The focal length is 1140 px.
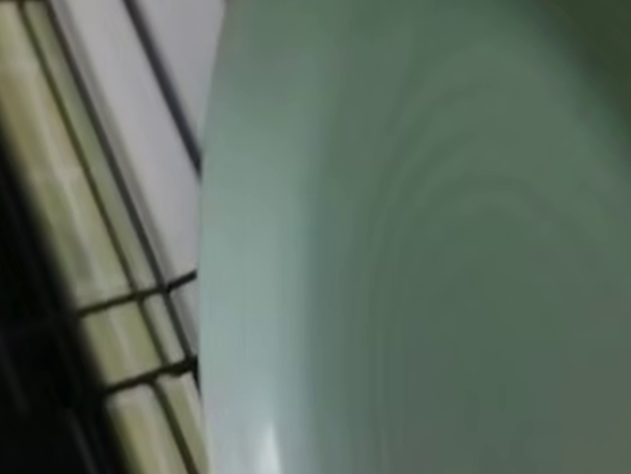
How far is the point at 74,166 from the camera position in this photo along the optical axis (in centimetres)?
48.2

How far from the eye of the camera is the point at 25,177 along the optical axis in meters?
0.47

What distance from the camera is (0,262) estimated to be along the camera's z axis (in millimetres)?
446

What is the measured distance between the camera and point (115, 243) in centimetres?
48.5

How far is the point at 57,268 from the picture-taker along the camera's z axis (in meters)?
0.46

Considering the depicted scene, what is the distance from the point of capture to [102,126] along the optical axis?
1.620 ft
